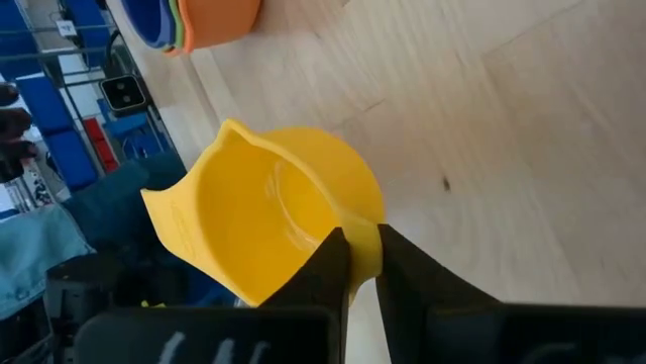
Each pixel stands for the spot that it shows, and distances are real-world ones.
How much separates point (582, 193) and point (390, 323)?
0.269 feet

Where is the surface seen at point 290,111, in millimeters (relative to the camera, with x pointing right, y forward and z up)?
(-22, 215, 48)

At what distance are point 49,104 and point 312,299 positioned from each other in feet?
12.60

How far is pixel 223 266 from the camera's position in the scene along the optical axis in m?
0.13

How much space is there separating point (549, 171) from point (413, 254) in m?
0.07

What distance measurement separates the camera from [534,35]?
0.10 m

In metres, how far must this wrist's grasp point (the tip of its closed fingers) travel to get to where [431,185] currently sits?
0.06

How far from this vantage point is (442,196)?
0.15 metres

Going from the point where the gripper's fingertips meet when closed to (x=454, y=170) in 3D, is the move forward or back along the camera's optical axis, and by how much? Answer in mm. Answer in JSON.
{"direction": "forward", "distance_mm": 32}

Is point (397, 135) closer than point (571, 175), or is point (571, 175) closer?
point (571, 175)

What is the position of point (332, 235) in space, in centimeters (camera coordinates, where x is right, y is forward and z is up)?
(0.3, 9.7, -1.5)

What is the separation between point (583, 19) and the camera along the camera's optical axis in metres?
0.09

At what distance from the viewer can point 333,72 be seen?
17.2cm

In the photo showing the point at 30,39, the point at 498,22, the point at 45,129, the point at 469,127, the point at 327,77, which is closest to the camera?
the point at 498,22

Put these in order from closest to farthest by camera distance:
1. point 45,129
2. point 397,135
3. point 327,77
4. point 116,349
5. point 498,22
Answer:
point 116,349 < point 498,22 < point 397,135 < point 327,77 < point 45,129

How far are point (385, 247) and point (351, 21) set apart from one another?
11.3cm

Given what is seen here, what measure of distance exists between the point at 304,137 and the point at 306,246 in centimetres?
5.6

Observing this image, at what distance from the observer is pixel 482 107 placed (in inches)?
4.80

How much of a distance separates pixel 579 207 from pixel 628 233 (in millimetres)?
14

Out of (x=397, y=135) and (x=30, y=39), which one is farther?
(x=30, y=39)

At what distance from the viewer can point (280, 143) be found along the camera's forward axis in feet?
0.33

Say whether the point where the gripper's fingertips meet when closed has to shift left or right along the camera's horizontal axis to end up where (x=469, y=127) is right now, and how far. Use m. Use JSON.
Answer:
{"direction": "right", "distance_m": 0.047}

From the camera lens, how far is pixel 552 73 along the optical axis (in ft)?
0.33

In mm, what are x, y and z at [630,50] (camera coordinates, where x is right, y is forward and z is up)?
(83, 87, 36)

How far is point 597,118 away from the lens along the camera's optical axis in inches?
3.85

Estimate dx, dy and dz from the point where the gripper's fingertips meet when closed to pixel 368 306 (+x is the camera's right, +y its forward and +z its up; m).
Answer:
(0.021, 0.121, -0.068)

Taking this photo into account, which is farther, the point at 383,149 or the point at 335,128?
the point at 335,128
